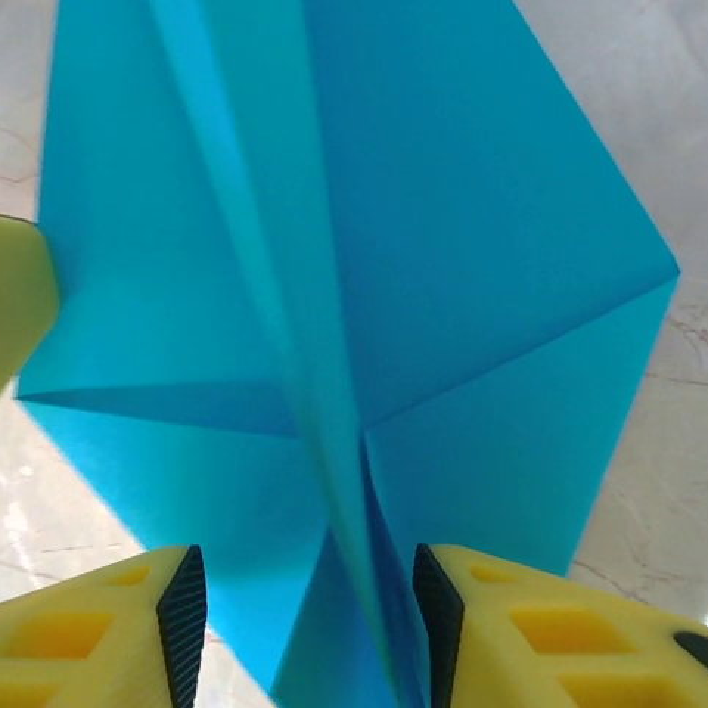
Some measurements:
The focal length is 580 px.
> Please report the distance between the fingertips and the teal paper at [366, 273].
About 0.049 m.
